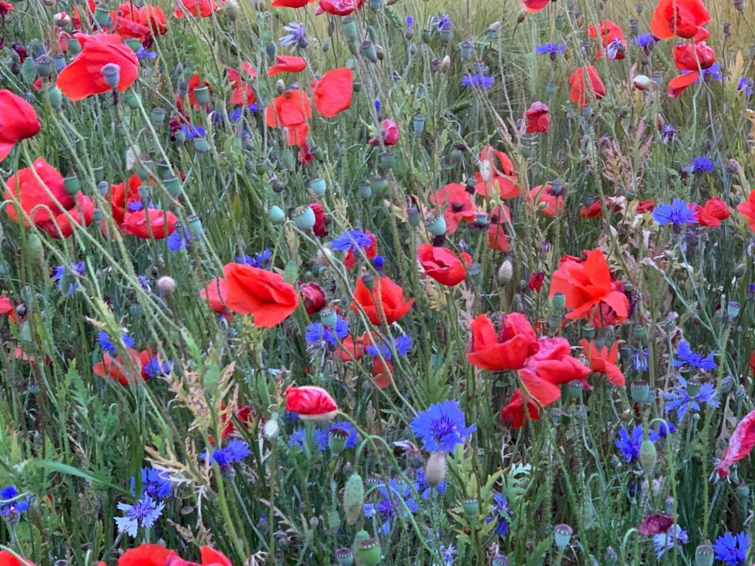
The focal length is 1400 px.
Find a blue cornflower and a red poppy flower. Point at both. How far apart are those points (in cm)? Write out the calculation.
Blue cornflower: at (441, 427), depth ~ 90.0 cm
Red poppy flower: at (46, 202), depth ~ 110.7 cm
Offset in the image plane ~ 34.2 cm
Depth offset = 110.7 - 90.0 = 20.7 cm
Total distance = sqrt(offset in the image plane**2 + depth offset**2) = sqrt(34.2**2 + 20.7**2) = 40.0 cm
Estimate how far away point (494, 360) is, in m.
0.880
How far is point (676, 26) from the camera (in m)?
1.346
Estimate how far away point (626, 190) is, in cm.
115.2
